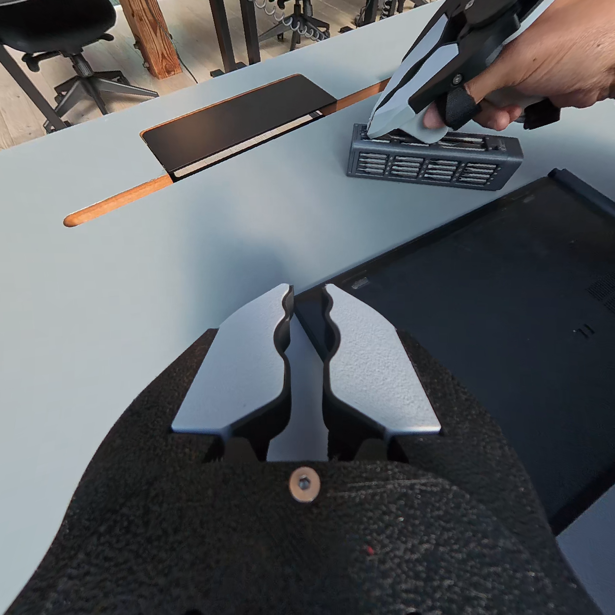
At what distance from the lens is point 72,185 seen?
29.0 centimetres

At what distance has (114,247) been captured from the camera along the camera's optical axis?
25.3cm

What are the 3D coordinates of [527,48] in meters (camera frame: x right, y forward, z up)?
(0.151, 0.176, 0.177)

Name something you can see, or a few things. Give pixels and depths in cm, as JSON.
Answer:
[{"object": "black laptop", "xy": [482, 299], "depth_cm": 21.5}, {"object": "dark grey bit case", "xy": [432, 166], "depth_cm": 27.0}]

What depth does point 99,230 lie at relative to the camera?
262 millimetres

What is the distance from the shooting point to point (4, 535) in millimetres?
158

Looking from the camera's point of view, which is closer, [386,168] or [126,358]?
[126,358]

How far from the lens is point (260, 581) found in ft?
0.125

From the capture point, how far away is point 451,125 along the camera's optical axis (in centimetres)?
21.7

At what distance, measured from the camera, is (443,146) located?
262mm

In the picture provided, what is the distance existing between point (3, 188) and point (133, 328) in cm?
25.5

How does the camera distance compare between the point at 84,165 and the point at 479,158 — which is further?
the point at 84,165

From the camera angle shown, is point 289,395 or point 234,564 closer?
point 234,564

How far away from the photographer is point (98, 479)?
2.08 inches

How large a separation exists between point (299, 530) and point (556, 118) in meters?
0.353

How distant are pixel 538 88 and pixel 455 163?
0.248 ft

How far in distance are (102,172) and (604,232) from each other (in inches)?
20.92

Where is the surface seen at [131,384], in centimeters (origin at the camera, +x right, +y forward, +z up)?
(-13.4, 19.7, -5.9)
